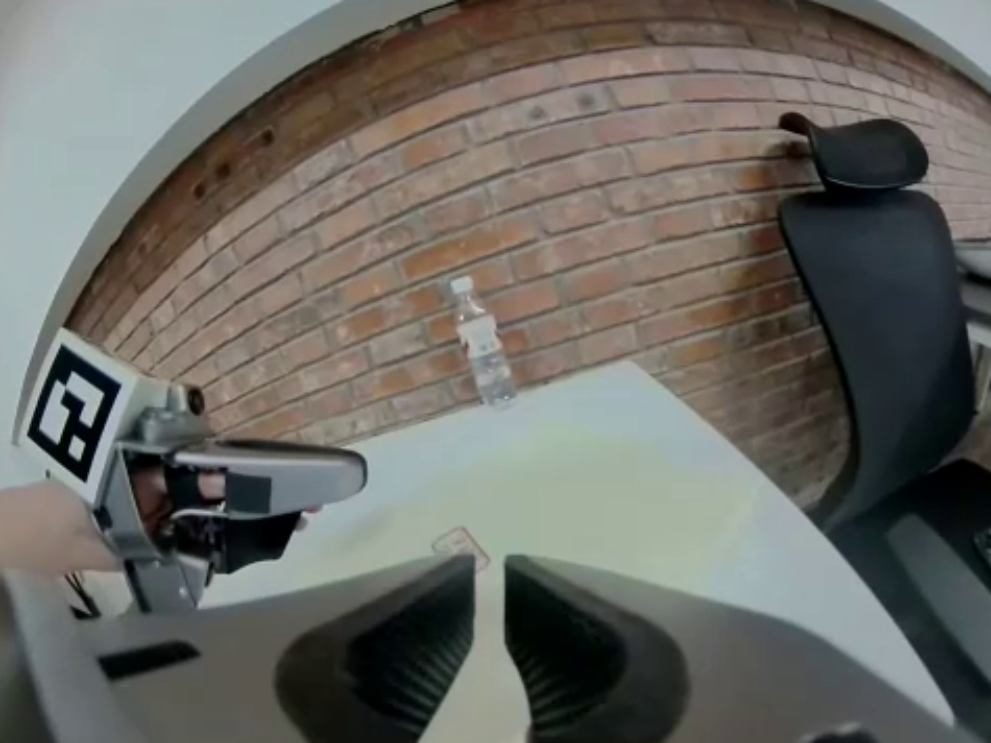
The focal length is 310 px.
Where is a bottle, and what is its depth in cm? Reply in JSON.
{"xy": [478, 330], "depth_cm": 47.7}
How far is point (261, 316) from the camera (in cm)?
54.2
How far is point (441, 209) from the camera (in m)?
0.464
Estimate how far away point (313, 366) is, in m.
0.580
